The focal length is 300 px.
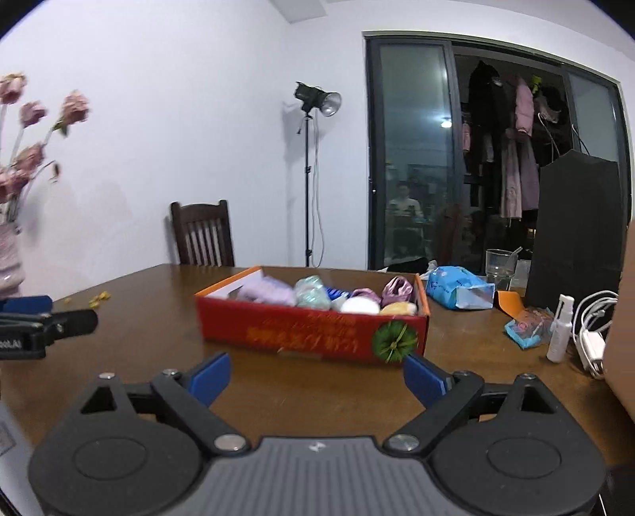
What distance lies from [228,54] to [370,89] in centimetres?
107.5

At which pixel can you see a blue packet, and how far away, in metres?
(457,288), 0.526 metres

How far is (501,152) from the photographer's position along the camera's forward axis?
98.59 inches

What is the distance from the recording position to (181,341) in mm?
415

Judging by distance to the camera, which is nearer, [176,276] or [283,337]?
[283,337]

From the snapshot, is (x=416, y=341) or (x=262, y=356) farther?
(x=262, y=356)

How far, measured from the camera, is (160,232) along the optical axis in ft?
3.283

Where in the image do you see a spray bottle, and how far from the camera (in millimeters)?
(562, 328), 304 millimeters

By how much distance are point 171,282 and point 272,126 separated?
4.791ft

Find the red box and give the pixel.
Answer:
(310, 330)

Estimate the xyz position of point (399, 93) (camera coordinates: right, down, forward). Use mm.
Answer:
(590, -1408, 1759)

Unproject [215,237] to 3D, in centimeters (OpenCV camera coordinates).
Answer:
(-47.1, -22.5, 128.1)

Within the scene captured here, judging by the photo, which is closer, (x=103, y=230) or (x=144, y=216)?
(x=103, y=230)

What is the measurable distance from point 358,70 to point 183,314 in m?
2.066

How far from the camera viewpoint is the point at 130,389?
73 millimetres

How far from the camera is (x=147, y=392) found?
75 mm

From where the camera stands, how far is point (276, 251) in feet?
6.650

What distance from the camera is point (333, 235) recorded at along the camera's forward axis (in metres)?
2.047

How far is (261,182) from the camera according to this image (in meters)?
1.715

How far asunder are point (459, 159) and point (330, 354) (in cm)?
195.6
